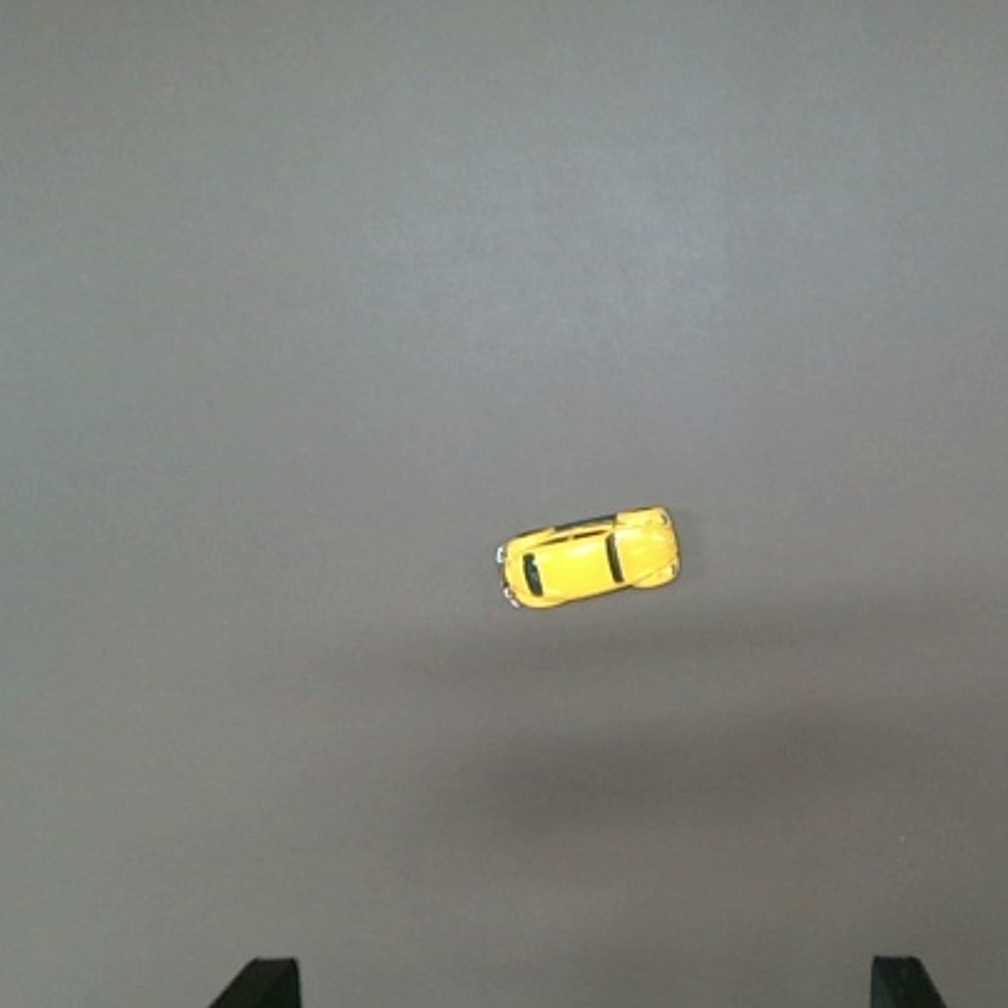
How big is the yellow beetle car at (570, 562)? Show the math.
Real span ≈ 11.0 cm
Endpoints: (501, 576), (679, 542)
Span in pixels = √((679 − 501)² + (576 − 542)²) = 181 px
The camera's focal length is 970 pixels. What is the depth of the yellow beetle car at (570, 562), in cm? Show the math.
Distance from the camera = focal length × real span ÷ span in pixels = 970 × 11.0 ÷ 181 = 59.0 cm
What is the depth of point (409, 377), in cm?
57.9
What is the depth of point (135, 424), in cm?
58.5
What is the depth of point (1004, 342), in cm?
57.4
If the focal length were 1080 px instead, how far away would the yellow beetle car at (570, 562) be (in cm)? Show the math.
Distance from the camera = focal length × real span ÷ span in pixels = 1080 × 11.0 ÷ 181 = 65.6 cm
